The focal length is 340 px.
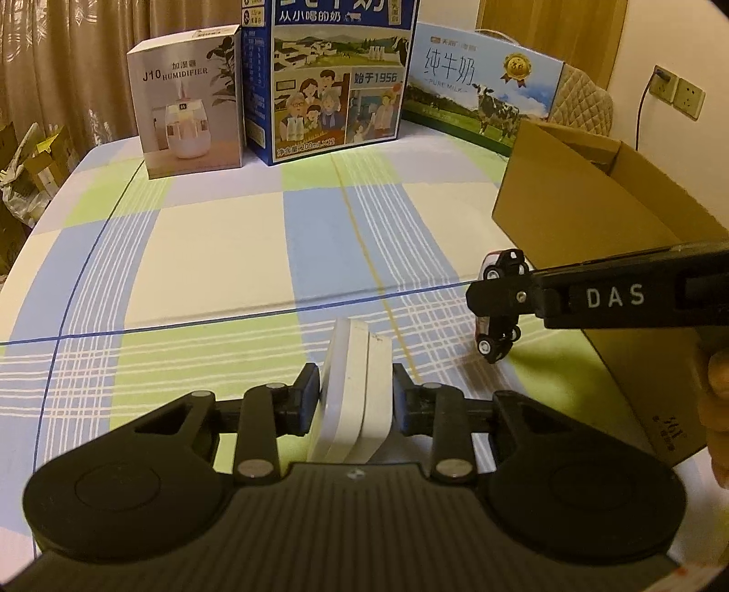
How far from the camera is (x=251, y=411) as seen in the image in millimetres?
85

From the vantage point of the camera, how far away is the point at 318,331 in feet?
0.821

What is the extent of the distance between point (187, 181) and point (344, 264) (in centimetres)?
25.2

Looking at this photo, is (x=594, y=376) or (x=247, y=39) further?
(x=247, y=39)

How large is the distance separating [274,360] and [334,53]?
1.207 feet

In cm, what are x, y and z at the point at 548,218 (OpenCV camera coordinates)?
(18.6, -6.7, 28.5)

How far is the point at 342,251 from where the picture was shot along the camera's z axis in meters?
0.314

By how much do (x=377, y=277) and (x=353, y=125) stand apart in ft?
0.902

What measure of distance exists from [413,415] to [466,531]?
58 millimetres

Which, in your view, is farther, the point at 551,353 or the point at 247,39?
the point at 247,39

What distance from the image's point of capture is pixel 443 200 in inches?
15.67

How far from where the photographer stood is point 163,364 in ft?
0.702

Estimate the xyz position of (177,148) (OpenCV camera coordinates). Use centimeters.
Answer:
(-22.8, -18.0, 36.7)

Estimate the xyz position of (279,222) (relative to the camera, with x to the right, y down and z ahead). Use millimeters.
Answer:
(-78, -67, 336)

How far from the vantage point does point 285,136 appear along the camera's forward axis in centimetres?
40.4

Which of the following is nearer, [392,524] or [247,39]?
[392,524]

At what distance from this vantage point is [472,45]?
0.437m

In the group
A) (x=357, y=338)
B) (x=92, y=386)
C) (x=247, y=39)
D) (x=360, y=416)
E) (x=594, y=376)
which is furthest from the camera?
(x=247, y=39)

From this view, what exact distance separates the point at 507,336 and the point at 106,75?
159.6 cm

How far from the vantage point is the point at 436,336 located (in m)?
0.255

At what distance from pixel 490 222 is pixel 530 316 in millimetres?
143

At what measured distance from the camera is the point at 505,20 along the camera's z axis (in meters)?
0.499

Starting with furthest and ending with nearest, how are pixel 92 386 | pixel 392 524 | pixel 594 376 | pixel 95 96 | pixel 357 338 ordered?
pixel 95 96
pixel 594 376
pixel 92 386
pixel 357 338
pixel 392 524
